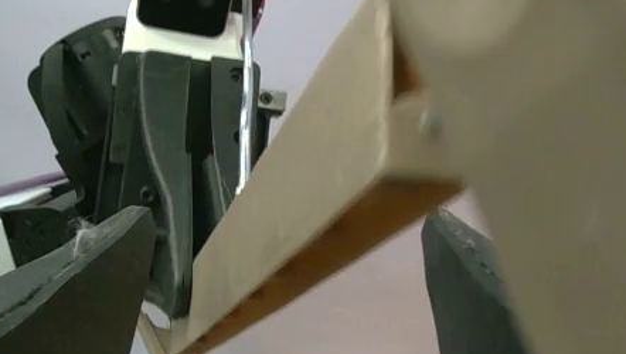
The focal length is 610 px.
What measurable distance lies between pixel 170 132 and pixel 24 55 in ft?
1.756

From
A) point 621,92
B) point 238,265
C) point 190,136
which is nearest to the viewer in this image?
point 621,92

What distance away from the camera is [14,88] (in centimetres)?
69.5

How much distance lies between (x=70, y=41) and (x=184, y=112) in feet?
0.401

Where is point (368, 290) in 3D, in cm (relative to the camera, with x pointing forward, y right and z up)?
(76.4, 6.9, -14.0)

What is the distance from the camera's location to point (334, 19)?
66.1 cm

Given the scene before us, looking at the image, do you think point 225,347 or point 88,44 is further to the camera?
point 225,347

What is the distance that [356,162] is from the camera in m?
0.070

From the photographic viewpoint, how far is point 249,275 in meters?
0.120

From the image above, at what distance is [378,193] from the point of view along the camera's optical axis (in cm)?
6.8

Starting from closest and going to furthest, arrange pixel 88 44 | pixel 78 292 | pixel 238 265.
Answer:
pixel 78 292 → pixel 238 265 → pixel 88 44

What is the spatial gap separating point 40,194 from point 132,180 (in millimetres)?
151

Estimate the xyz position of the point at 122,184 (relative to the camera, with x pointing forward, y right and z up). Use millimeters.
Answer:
(252, -79, -3)

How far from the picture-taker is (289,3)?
0.657 m

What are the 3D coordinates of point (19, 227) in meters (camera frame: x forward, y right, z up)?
(0.363, -0.175, -0.030)

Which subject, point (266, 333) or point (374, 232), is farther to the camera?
point (266, 333)

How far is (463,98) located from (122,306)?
0.279ft

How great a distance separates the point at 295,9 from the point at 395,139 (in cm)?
62.3

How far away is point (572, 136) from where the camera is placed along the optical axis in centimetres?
4.7

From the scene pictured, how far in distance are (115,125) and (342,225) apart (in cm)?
20.0

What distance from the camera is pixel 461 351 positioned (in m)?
0.101

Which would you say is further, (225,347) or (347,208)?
(225,347)

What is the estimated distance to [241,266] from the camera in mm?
128
